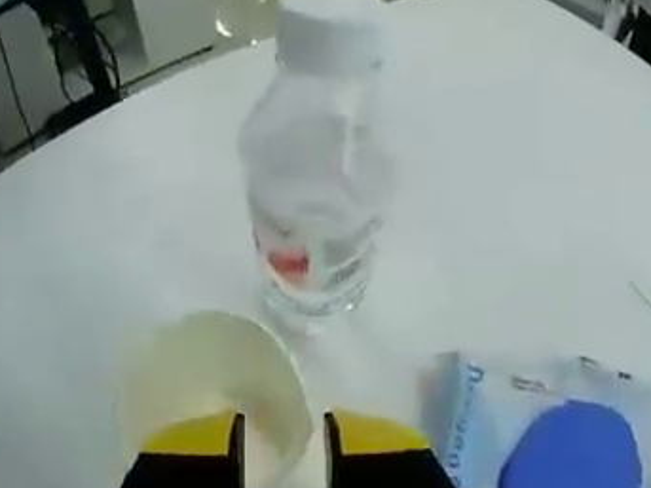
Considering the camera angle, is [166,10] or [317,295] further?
[166,10]

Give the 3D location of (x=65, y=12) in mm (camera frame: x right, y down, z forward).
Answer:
(-381, -355, 436)

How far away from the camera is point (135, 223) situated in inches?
10.37

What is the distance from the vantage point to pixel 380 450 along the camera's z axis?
8.9 cm

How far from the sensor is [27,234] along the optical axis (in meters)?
0.251

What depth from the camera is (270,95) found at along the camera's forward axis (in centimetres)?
12.1

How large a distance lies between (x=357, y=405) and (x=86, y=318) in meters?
0.174

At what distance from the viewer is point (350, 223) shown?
0.467 feet

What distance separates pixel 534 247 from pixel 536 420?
0.129 meters

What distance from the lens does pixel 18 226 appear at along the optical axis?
255 mm

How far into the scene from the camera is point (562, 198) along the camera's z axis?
0.299 metres

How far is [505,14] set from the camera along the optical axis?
0.531 m

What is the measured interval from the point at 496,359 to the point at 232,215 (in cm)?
19.6

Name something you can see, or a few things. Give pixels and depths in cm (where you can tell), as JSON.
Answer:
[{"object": "bottle", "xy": [319, 187], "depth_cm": 13.0}, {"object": "cup", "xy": [211, 395]}, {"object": "packet", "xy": [574, 458], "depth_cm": 17.1}]

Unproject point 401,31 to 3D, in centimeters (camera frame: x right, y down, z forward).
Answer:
(10.1, -26.5, 44.8)

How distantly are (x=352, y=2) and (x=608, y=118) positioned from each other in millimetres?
453

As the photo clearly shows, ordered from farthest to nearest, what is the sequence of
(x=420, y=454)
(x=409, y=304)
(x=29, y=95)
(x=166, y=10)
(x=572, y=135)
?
(x=166, y=10), (x=29, y=95), (x=572, y=135), (x=409, y=304), (x=420, y=454)

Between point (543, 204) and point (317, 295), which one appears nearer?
point (317, 295)
